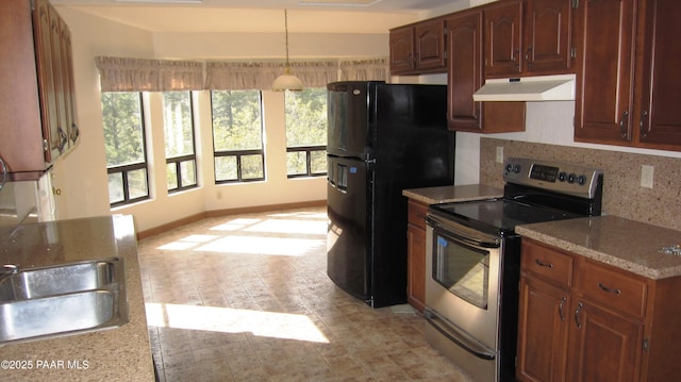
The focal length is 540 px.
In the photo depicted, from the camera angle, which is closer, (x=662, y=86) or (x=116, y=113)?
(x=662, y=86)

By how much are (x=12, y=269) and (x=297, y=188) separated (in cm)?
596

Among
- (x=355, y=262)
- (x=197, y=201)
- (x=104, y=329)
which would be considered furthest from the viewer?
(x=197, y=201)

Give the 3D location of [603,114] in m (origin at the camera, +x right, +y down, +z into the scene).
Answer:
(1.27, -0.37, 2.58)

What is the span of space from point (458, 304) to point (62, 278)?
6.85 ft

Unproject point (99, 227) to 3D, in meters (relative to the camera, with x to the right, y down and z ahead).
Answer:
(-1.36, 0.20, 3.04)

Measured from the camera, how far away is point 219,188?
7.61 metres

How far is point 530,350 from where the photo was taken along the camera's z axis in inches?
109

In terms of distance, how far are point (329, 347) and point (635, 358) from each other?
1.89m

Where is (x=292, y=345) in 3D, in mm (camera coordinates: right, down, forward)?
(-320, 1021, 3551)

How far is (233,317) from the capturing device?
402 cm

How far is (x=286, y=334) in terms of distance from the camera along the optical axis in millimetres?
3713

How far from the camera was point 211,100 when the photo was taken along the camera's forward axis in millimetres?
7336

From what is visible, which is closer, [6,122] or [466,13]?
[6,122]

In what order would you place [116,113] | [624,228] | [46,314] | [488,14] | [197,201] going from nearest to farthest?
[46,314] < [624,228] < [488,14] < [116,113] < [197,201]

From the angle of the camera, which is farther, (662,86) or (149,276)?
(149,276)

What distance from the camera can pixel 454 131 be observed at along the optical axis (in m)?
4.15

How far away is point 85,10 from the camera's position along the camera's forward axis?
16.9 feet

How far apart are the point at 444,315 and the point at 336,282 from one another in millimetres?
1415

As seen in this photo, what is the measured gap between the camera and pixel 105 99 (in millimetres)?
5898

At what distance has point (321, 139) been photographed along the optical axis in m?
8.15

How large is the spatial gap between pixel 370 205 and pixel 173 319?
5.55 feet

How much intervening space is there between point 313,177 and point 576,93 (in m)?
5.72
